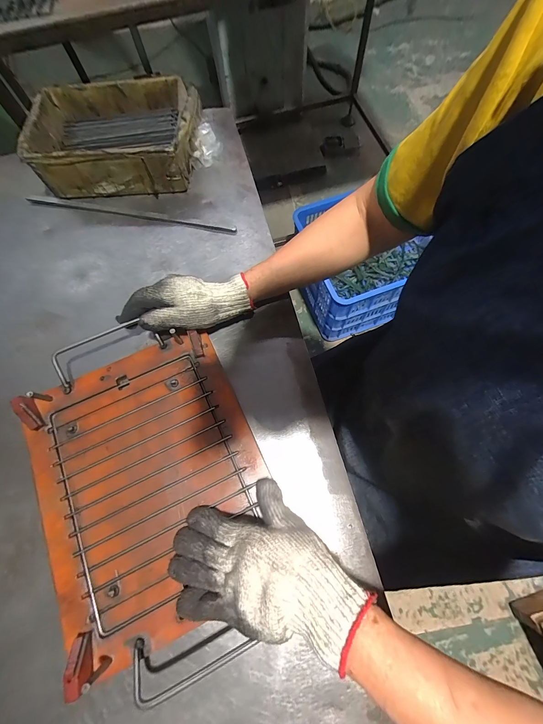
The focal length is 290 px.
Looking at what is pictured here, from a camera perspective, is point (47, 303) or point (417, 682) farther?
point (47, 303)

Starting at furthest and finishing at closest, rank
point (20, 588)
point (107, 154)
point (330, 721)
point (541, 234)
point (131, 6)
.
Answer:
point (131, 6), point (107, 154), point (20, 588), point (330, 721), point (541, 234)

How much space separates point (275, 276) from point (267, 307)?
0.058 metres

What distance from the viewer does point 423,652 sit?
0.655 ft

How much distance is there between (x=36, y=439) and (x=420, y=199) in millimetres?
494

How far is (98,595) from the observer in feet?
0.970

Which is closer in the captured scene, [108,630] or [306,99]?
[108,630]

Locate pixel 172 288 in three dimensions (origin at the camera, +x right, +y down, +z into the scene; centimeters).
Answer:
(-11.8, -8.7, 34.3)

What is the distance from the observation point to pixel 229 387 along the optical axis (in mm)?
369

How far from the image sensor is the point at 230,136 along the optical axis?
1.756 ft

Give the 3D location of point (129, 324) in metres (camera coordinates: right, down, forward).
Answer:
(-0.181, -0.048, 0.368)

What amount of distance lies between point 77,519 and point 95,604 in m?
0.084

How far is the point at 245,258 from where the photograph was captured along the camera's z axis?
1.460ft

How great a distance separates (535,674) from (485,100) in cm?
134.4

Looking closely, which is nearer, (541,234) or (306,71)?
(541,234)

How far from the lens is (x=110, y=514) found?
1.049ft

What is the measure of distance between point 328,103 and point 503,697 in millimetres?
2043

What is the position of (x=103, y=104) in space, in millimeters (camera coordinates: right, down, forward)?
(-292, -447, 501)

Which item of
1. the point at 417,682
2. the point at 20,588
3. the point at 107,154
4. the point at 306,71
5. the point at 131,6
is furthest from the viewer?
the point at 306,71

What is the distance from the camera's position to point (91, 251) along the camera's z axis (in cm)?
45.0

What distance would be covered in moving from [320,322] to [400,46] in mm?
1889

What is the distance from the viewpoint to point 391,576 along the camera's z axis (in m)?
0.446

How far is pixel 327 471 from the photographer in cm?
34.5
